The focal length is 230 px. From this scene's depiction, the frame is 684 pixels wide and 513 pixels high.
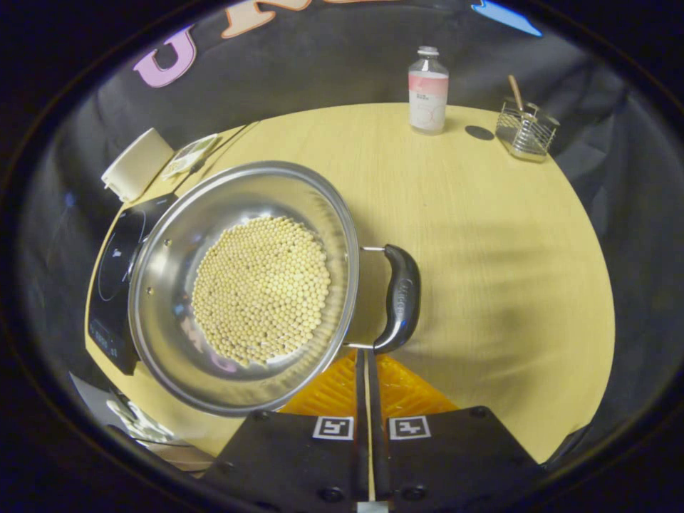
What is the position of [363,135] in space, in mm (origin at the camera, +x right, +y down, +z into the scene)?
(32, -237, 340)

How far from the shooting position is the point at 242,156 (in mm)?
380

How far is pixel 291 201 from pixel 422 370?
0.227 metres

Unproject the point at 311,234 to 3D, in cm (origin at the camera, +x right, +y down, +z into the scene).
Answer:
(-3.2, -2.7, 23.9)

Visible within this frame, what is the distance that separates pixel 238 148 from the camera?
406 mm

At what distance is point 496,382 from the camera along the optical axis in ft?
0.456

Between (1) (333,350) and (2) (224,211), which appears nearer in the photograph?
(1) (333,350)

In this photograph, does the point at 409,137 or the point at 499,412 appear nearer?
the point at 499,412

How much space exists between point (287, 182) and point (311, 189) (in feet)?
0.125

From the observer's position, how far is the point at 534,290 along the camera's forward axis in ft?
0.561

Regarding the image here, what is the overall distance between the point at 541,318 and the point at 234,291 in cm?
32.6

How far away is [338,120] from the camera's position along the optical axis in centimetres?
38.6

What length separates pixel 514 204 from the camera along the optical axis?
224 mm

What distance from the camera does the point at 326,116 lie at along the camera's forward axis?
1.337ft

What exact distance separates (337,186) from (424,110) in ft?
0.673

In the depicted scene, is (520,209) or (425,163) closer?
(520,209)

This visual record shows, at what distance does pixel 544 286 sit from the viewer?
17.0 cm

